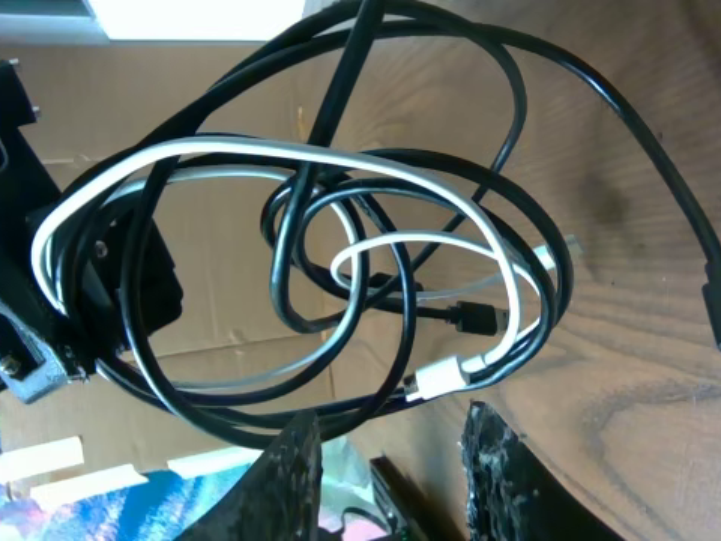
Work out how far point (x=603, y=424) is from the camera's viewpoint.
0.226 meters.
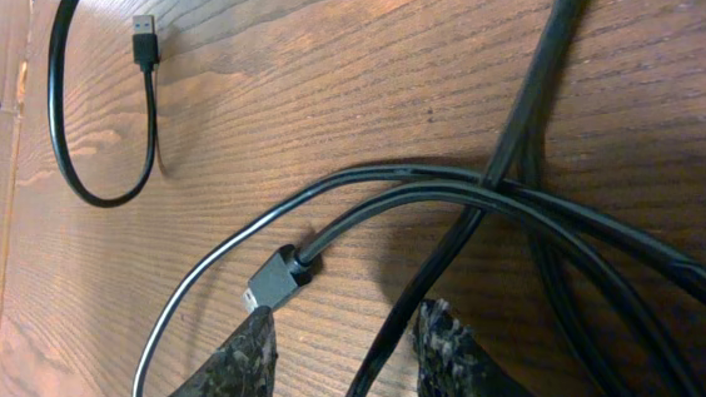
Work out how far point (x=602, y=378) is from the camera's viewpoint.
0.078 meters.
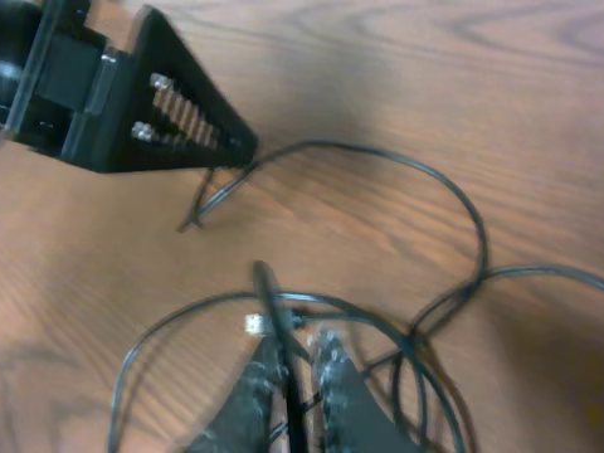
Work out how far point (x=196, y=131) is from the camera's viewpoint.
0.184 meters.
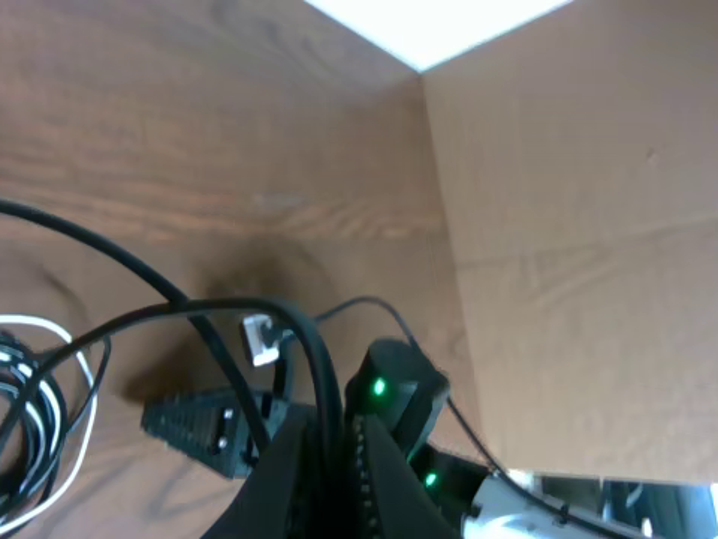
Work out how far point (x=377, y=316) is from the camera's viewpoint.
0.718 meters.
